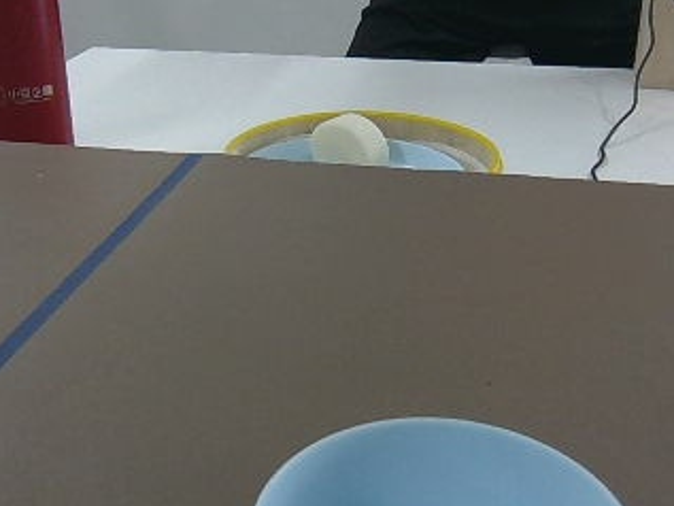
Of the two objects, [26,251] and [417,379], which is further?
[26,251]

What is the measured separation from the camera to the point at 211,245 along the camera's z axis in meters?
0.523

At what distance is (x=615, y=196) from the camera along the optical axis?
1.908 ft

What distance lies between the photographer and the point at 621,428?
37.4 cm

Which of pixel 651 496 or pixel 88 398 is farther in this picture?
pixel 88 398

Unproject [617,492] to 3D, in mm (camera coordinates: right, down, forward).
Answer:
(96, 82, 341)

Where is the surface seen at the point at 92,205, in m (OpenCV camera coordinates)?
(-0.143, -0.028, 0.574)

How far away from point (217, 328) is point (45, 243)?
13.8 cm

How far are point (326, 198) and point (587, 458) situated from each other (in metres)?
0.264

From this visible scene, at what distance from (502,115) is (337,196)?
53.7cm

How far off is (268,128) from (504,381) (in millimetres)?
474

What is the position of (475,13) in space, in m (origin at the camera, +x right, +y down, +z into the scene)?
(0.207, -0.360, 1.494)

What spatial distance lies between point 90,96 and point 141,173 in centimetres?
55.7

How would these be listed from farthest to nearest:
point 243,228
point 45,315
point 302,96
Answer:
point 302,96 > point 243,228 > point 45,315

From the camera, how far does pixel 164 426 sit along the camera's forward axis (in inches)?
14.80

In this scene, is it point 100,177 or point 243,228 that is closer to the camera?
point 243,228

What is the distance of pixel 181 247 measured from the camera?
1.706 ft

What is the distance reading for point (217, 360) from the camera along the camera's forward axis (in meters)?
0.419

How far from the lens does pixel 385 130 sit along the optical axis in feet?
2.814

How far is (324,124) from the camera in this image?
0.812m

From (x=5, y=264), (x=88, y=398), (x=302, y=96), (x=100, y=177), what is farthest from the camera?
(x=302, y=96)

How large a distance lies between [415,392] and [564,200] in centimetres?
22.4

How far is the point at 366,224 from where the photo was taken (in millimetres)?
548
